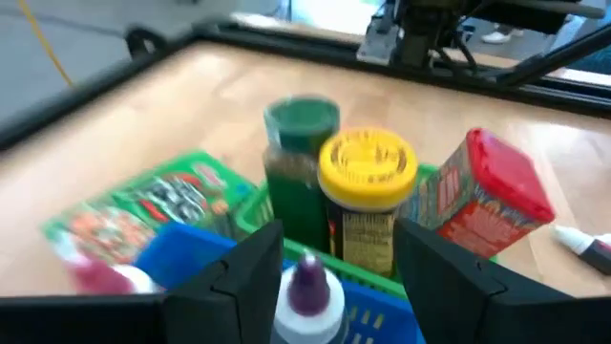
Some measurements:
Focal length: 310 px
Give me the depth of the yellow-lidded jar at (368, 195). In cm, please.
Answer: Roughly 13.8 cm.
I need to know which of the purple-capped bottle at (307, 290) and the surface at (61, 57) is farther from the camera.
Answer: The surface at (61, 57).
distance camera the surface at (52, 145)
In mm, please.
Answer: About 312 mm from the camera.
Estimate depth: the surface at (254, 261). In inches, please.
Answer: 2.8 in, roughly.
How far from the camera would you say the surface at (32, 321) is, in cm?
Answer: The surface at (32, 321) sits about 3.6 cm away.
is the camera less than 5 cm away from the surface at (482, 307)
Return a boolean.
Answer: False
